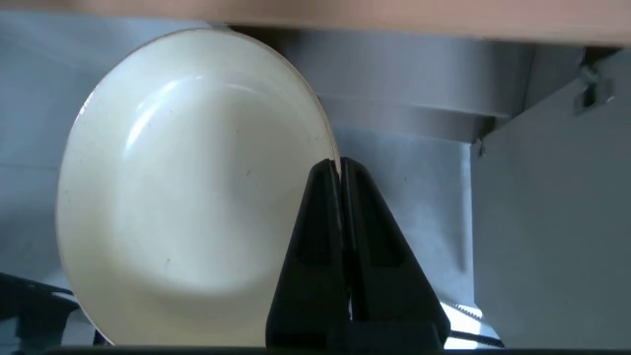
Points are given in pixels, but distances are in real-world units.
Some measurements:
spatial distance pixel (424, 168) to pixel (208, 293) - 85.6 centimetres
pixel (208, 293) depth (from camera) - 17.0 centimetres
depth of pixel (18, 191) - 58.0 centimetres
which farther pixel (20, 151) vs pixel (424, 168) - Pixel (424, 168)
pixel (382, 156) depth value - 96.8 centimetres
lens-to-pixel (175, 311) distance - 16.7 centimetres
pixel (20, 151) / pixel (175, 311) distance - 60.7 centimetres
estimated depth of pixel (431, 141) - 93.0 centimetres
